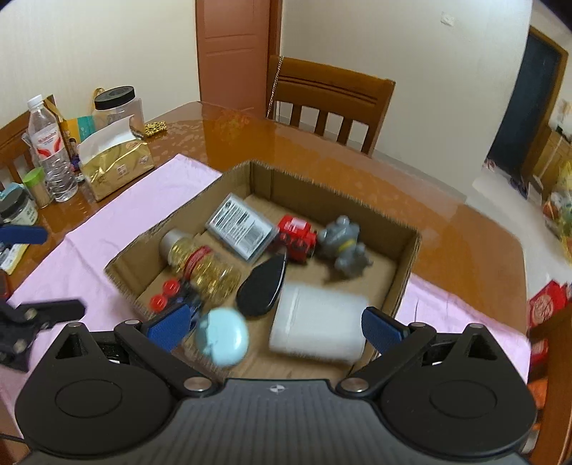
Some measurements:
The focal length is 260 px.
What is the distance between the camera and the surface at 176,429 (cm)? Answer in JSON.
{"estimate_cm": 4}

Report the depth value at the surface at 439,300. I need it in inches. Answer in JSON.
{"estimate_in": 12}

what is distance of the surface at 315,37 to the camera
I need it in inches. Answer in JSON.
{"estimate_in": 61}

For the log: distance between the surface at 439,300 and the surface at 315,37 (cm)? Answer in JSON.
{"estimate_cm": 207}

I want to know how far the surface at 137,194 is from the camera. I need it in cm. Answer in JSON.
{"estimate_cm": 41}

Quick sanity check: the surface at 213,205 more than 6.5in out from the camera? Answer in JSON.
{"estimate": true}

